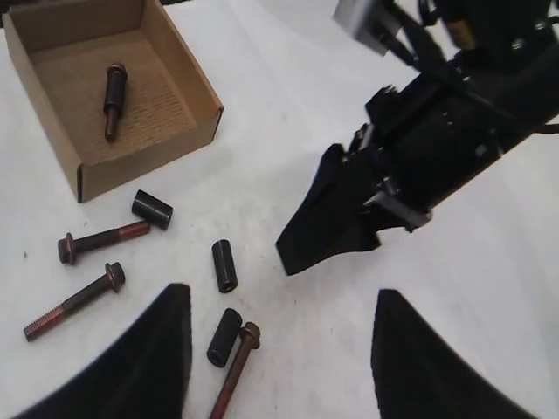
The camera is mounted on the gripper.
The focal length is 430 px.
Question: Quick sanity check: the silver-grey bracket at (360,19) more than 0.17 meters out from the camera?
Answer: Yes.

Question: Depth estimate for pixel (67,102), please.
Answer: That's 37.7 centimeters.

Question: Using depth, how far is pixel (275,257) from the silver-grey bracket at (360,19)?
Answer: Roughly 20.1 centimeters.

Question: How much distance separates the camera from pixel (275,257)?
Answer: It's about 36.6 centimeters away.

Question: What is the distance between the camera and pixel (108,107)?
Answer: Its depth is about 37.6 centimeters.

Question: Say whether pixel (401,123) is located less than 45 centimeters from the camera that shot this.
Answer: Yes.

